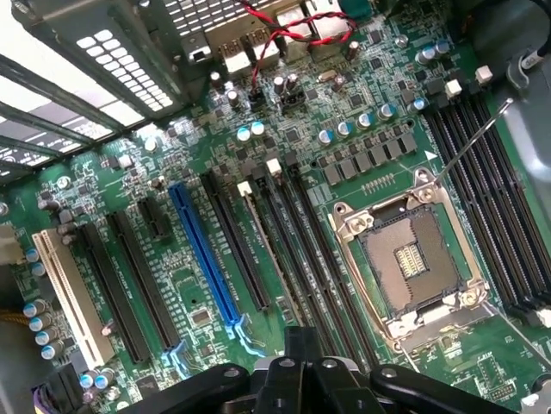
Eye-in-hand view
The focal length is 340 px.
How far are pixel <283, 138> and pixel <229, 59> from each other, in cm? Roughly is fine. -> 6
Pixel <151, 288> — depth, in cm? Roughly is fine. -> 21
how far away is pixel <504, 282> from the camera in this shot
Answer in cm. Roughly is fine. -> 21
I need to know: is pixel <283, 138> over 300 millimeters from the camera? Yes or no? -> no
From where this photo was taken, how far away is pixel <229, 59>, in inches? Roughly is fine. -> 8
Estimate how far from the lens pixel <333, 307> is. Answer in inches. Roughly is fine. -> 8
